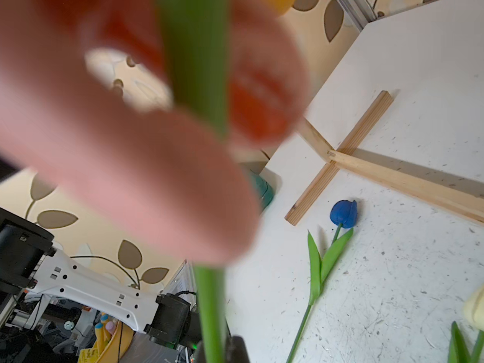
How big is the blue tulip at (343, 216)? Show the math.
Actual size ≈ 4.0 cm
Endpoints: (343, 200), (343, 228)
Size in the image = 228 - 200 = 28 px
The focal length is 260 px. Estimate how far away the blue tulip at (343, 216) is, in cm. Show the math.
Distance = focal length * actual size / size in the image = 260 * 4.0 / 28 = 37.1 cm
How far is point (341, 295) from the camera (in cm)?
35.6
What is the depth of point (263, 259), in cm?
53.0
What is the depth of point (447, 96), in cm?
36.4
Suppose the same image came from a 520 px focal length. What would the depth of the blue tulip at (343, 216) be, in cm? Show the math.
Distance = focal length * actual size / size in the image = 520 * 4.0 / 28 = 74.3 cm
